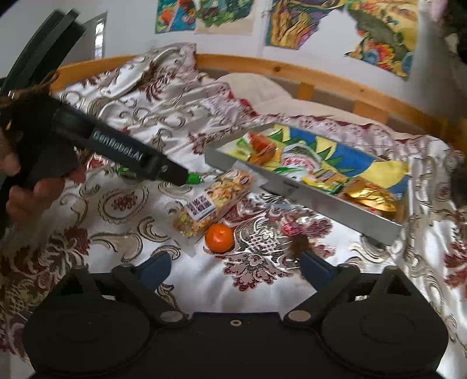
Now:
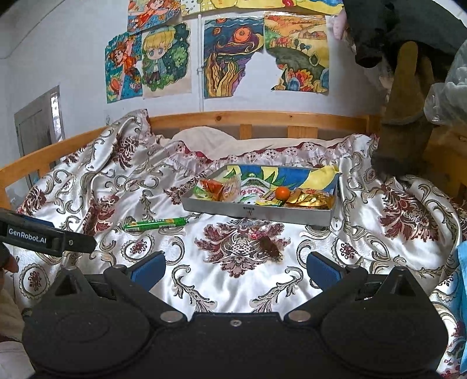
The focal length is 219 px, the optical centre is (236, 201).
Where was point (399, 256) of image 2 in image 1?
[452, 317]
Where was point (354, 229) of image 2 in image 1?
[415, 260]
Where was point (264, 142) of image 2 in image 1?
[324, 110]
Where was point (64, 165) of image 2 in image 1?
[79, 87]
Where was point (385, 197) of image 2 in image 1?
[456, 228]
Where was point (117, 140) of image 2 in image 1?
[150, 68]
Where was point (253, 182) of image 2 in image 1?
[302, 150]
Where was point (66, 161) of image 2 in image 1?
[83, 82]
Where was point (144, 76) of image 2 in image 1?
[200, 10]
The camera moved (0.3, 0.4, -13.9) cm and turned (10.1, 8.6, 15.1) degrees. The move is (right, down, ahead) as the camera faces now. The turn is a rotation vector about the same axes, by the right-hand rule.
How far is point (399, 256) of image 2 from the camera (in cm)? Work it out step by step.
Same point in image 1: (452, 317)
Lens distortion: too large to triangulate
Estimated depth ≈ 30.6 cm
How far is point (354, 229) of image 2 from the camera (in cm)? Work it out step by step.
Same point in image 1: (415, 260)
Lens distortion: too large to triangulate
Estimated depth ≈ 38.9 cm
